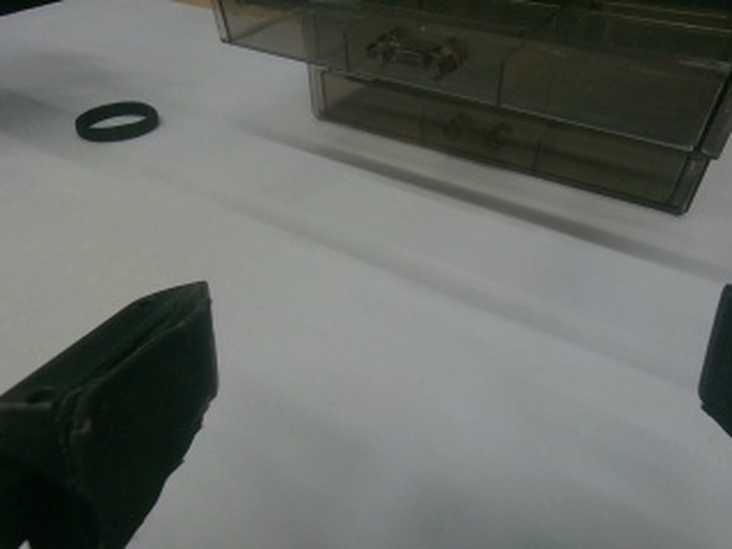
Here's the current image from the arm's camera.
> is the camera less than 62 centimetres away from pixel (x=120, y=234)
Yes
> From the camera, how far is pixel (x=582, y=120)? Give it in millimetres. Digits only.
186
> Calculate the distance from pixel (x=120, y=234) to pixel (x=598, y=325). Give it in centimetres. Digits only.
22.7
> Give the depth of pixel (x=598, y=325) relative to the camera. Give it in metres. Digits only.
0.195
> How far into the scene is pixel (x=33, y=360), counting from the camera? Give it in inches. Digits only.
7.9
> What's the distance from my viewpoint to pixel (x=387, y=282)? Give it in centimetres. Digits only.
22.0
